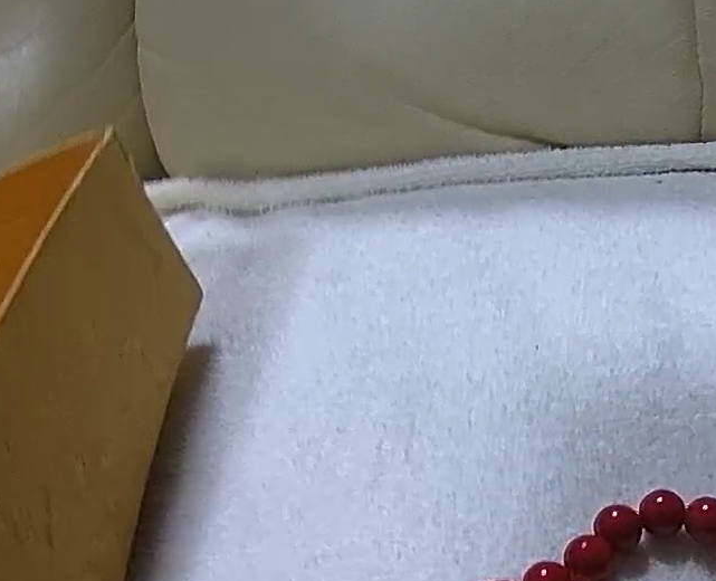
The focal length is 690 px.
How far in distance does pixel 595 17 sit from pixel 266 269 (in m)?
0.14

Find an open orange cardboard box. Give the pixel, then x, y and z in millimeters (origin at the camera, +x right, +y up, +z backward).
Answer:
[41, 468], at (-66, -31, -126)

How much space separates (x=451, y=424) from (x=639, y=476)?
45mm

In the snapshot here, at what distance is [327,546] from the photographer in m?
0.14

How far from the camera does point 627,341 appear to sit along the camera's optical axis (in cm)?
16.2

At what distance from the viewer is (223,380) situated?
0.19 m

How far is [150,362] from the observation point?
0.563ft

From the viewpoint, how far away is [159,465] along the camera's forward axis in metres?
0.17

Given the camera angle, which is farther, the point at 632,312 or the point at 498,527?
the point at 632,312

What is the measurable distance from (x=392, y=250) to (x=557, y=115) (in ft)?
0.26

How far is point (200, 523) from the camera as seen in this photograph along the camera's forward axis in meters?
0.15

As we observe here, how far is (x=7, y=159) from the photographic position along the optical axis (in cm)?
32.6

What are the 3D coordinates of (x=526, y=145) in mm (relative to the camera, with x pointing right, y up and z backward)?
(59, 54, -244)

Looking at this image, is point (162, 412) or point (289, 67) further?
point (289, 67)

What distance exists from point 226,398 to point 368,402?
0.140 feet

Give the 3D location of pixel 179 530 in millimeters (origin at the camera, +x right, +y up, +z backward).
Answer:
(-45, -53, -154)

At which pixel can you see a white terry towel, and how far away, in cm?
(676, 355), 15.4 cm

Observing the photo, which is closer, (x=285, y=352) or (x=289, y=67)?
(x=285, y=352)

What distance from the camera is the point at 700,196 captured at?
0.680 ft
